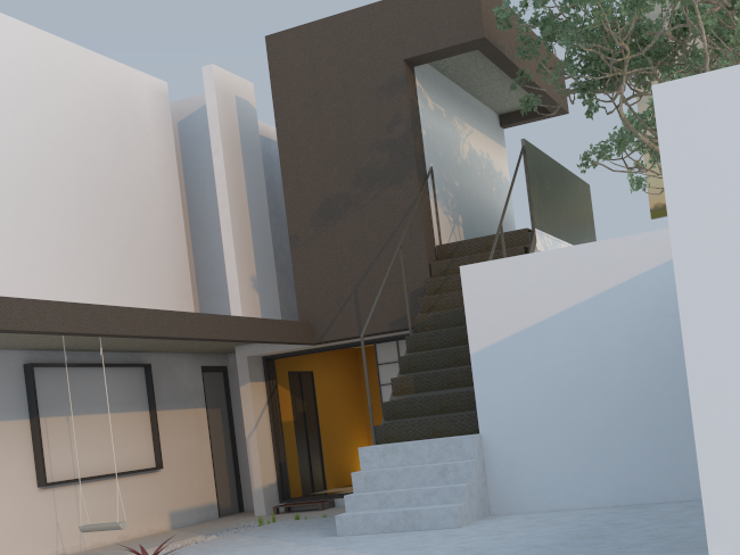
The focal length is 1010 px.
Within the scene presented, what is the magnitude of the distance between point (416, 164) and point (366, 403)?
5067 millimetres

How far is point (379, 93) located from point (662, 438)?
221 inches

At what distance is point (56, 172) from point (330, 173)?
3.07 m

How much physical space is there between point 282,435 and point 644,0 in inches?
276

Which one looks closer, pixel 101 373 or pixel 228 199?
pixel 101 373

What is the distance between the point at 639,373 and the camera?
828cm

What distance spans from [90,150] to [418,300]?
4.23m

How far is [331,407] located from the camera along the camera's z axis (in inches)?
576

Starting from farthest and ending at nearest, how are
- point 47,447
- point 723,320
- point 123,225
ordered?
1. point 123,225
2. point 47,447
3. point 723,320

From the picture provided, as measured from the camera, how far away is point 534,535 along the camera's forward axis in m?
7.03

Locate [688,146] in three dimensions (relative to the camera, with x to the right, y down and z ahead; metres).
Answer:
(1.36, -0.56, 4.34)

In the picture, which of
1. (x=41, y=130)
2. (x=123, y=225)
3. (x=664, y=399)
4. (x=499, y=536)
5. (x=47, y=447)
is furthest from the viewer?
(x=123, y=225)

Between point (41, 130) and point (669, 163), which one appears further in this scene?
point (41, 130)

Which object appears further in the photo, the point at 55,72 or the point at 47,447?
the point at 55,72

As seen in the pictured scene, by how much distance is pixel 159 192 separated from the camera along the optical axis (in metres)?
13.2

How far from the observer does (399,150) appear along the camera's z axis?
38.7 feet

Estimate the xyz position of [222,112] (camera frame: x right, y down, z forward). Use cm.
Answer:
(-188, -210, 1339)

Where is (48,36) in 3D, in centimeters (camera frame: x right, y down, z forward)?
(-360, -266, 1190)

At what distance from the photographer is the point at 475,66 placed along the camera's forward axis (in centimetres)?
1286

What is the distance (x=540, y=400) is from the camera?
340 inches

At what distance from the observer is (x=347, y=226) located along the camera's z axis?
12.0m

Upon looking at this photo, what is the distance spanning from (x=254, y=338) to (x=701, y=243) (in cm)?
720

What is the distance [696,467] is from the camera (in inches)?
315
